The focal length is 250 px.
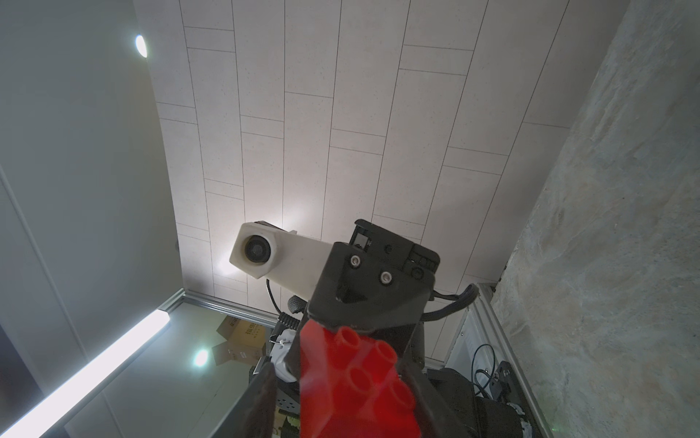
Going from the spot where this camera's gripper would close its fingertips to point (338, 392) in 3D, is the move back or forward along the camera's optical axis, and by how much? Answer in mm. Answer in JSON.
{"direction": "back", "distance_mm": 23}

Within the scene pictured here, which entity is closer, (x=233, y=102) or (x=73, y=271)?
(x=233, y=102)

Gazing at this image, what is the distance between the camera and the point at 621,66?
12.84 inches

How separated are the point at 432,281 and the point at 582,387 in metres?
0.305

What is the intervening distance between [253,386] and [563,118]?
2.084 feet

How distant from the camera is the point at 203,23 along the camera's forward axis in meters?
0.565

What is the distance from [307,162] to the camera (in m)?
0.624

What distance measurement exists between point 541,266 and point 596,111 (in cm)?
22.6

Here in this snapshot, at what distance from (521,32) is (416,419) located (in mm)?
611

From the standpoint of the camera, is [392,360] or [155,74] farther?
[155,74]

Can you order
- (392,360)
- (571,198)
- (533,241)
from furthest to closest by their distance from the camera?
(533,241) → (571,198) → (392,360)

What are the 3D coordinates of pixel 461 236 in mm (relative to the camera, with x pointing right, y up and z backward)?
(296, -12, -596)

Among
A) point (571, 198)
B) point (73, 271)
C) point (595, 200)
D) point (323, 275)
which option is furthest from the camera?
point (73, 271)

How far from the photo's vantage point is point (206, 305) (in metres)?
0.892

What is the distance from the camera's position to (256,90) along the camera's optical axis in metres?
0.591

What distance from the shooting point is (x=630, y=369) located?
25.0 cm

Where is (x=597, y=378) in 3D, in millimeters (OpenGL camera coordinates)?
(298, -158, -283)

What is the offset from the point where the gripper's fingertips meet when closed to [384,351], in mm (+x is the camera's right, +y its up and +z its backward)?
(17, 7, -1)

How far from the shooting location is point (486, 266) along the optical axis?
60.5 centimetres

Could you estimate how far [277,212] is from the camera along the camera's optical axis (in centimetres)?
69.8

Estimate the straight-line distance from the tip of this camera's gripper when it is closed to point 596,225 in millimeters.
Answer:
407

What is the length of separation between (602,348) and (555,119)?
1.264ft

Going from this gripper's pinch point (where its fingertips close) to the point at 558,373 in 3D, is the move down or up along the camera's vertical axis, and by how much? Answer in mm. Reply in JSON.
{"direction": "down", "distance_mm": 131}

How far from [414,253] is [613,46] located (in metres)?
0.453

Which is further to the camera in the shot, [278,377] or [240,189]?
[240,189]

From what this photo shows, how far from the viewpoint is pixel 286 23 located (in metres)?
0.525

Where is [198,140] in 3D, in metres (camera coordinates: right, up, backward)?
(-0.392, 0.234, -0.680)
